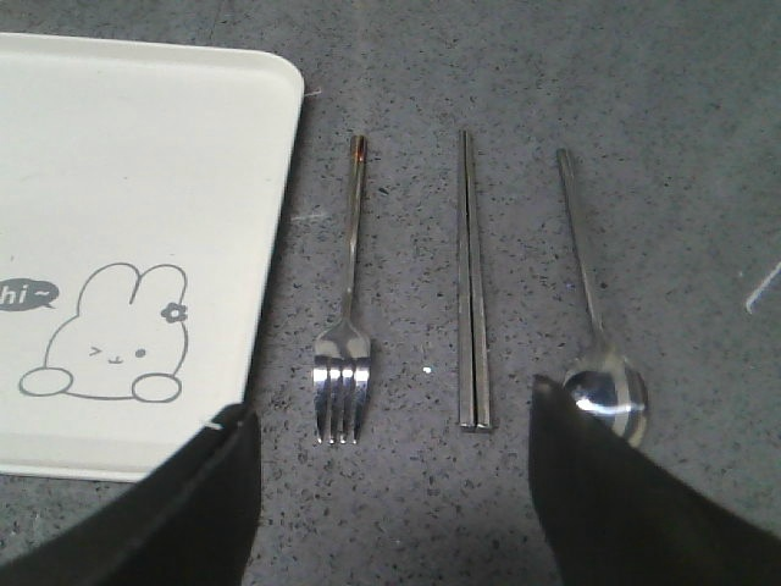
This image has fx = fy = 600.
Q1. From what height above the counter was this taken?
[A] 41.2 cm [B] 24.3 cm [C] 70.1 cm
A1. B

